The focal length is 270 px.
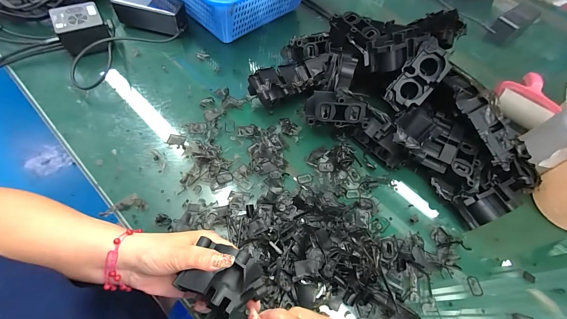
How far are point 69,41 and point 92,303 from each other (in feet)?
1.51

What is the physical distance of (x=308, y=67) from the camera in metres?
0.49

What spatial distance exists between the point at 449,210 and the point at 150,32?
0.66m

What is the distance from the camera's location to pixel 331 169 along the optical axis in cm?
43.4

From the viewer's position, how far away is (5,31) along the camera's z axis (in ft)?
1.64

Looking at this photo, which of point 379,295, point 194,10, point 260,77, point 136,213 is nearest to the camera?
point 379,295

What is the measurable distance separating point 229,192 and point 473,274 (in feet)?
1.21

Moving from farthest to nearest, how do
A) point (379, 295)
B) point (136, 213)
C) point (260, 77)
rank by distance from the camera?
point (260, 77)
point (136, 213)
point (379, 295)

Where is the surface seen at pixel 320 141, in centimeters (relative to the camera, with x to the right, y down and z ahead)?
(6.5, -3.1, 46.6)

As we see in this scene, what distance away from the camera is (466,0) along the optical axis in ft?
2.54

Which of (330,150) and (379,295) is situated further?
(330,150)

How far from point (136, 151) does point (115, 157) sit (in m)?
0.03

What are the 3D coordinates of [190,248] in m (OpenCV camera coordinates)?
(-0.087, 0.084, 0.251)

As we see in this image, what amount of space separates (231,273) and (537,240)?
611mm

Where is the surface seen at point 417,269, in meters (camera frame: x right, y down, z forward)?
(0.186, 0.153, 0.372)

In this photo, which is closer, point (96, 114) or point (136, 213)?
point (136, 213)

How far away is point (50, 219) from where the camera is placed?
288 mm

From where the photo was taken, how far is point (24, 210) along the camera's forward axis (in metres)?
0.29

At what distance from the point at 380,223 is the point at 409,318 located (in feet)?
0.40

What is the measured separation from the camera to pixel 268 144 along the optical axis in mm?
442

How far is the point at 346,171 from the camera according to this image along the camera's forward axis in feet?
1.43

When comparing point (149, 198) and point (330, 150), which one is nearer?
point (149, 198)

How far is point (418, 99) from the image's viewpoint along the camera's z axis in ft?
1.36
